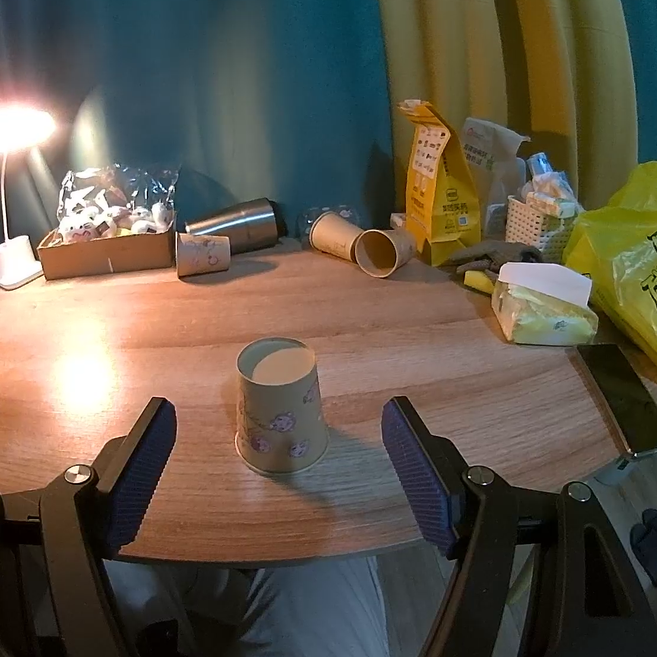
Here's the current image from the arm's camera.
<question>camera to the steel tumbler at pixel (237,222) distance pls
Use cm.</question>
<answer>approximately 61.8 cm</answer>
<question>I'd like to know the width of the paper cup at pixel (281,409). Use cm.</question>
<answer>approximately 5.8 cm</answer>
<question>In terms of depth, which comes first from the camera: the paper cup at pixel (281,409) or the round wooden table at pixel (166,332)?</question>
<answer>the paper cup</answer>
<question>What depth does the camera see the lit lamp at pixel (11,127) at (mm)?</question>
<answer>approximately 482 mm</answer>
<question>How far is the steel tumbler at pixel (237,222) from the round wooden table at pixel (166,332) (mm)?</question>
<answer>approximately 265 mm</answer>
